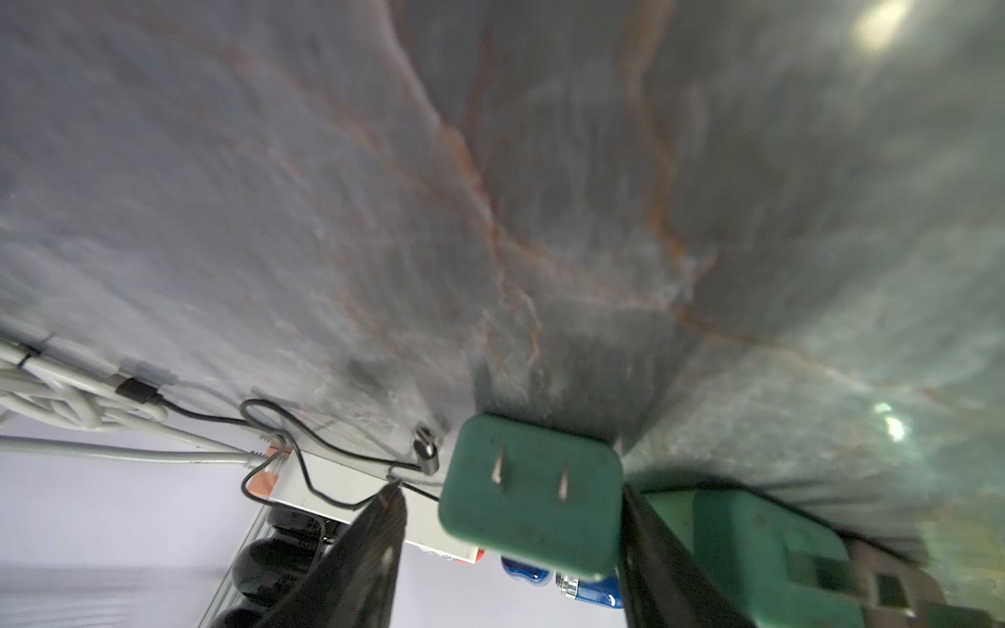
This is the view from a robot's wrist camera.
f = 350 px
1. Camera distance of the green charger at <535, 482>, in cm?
8.2
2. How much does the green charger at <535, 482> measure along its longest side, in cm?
4.1
